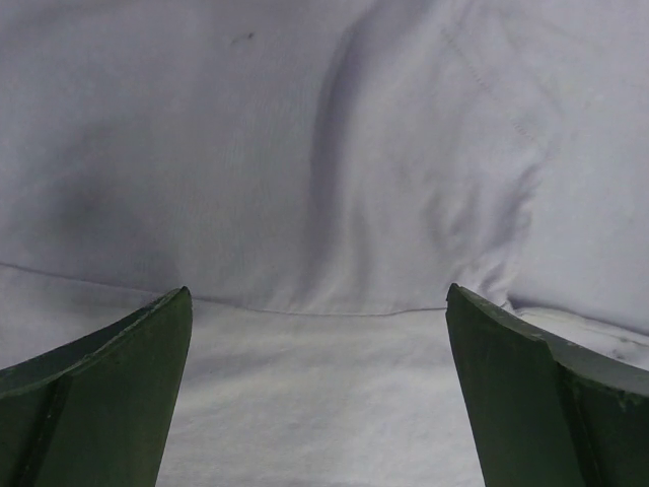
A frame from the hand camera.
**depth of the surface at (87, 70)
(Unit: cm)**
12.9

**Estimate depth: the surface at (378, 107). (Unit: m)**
0.166

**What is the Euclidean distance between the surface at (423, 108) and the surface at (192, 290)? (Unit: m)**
0.112

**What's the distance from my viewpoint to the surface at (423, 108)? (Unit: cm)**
17.3

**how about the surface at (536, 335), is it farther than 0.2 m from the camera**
No.

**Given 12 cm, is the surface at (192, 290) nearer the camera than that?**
No.

